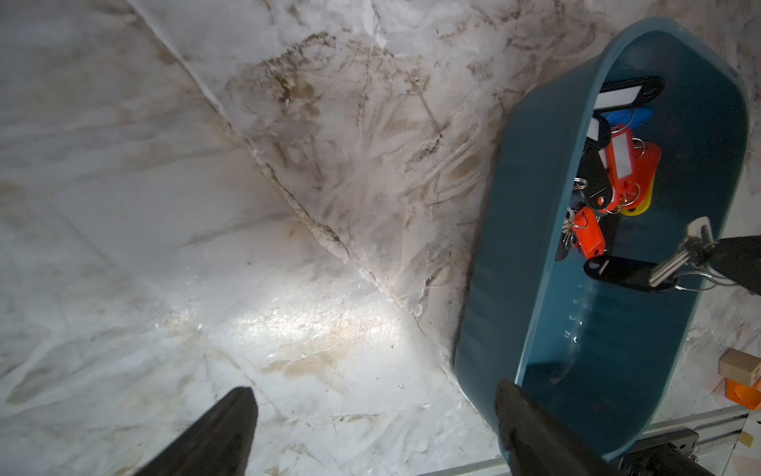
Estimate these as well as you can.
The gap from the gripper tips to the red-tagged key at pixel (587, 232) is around 21.0 centimetres.
